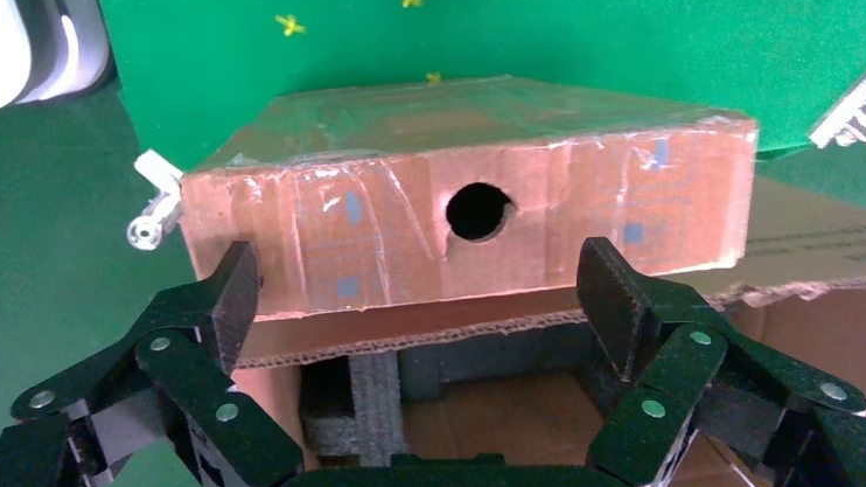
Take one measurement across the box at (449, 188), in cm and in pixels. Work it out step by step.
True size ≈ 17.1 cm
Endpoints: (183, 218), (755, 155)
Apparent size = sqrt((755 - 183)^2 + (218 - 155)^2) = 575 px
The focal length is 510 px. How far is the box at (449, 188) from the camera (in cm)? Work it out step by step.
Depth = focal length * true size / apparent size = 510 * 17.1 / 575 = 15.2 cm
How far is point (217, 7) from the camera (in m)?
0.347
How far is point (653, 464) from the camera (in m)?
0.071
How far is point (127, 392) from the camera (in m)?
0.094
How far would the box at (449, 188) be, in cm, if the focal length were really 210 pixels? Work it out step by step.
Depth = focal length * true size / apparent size = 210 * 17.1 / 575 = 6.2 cm
